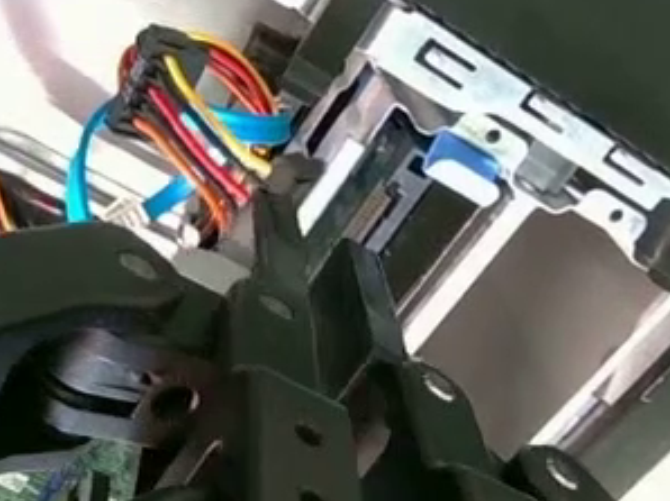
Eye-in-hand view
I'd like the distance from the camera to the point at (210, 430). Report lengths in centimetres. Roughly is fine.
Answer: about 10 centimetres
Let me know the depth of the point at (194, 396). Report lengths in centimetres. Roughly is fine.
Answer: about 11 centimetres
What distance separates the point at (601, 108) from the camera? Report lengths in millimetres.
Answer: about 180 millimetres
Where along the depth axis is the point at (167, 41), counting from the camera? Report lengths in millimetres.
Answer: about 185 millimetres
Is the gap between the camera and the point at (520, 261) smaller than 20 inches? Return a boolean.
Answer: true
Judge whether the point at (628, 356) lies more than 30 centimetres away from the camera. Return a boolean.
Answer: false
